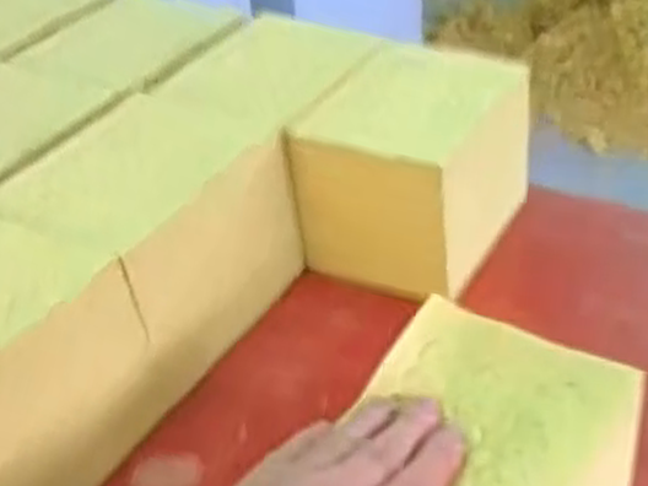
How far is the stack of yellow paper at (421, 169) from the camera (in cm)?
71.9
